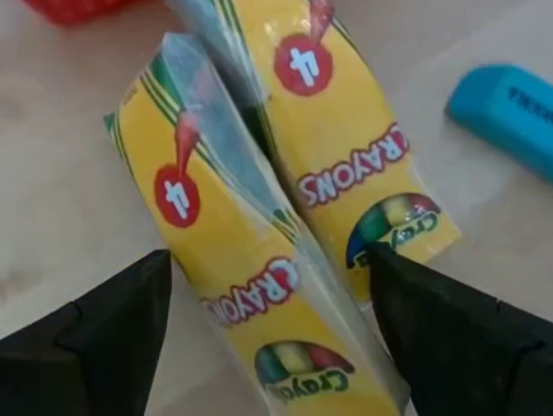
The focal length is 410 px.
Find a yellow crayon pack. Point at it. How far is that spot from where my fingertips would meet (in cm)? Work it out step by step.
Where the fingertips would meet: at (267, 263), depth ~ 11.0 cm
Yellow crayon pack: at (249, 0), depth ~ 9.2 cm
Ahead = object depth - fingertip depth = 9.2 - 11.0 = -1.8 cm
Right of the fingertips ~ -0.6 cm
Down from the fingertips ~ -6.2 cm
Distance = sqrt(ahead**2 + right**2 + down**2) = sqrt((-1.8)**2 + (-0.6)**2 + (-6.2)**2) = 6.5 cm
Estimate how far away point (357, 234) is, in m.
0.092
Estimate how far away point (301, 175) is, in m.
0.092
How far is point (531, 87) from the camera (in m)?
0.109
